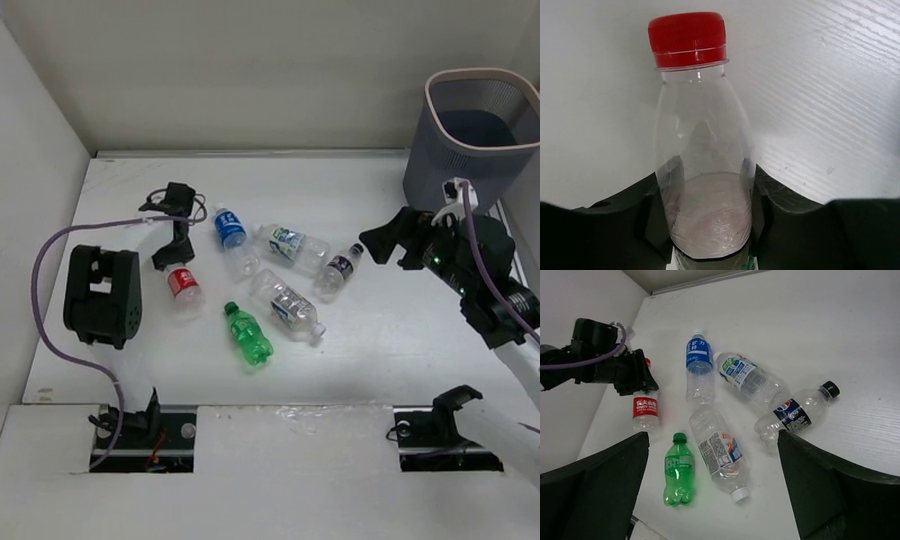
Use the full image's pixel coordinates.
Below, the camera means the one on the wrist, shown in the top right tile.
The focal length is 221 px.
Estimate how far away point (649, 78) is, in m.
0.161
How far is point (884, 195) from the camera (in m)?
0.167
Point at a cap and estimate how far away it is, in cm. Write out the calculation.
Location: (687, 36)
Edges: (650, 46), (725, 34)
Apparent span = √((725 − 650)² + (46 − 34)²) = 76 px
True span ≈ 3.6 cm
Distance from the camera = focal length × true span ÷ apparent span = 221 × 3.6 ÷ 76 = 10.5 cm
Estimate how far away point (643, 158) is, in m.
0.193
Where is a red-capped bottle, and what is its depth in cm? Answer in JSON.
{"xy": [703, 168], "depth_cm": 10.6}
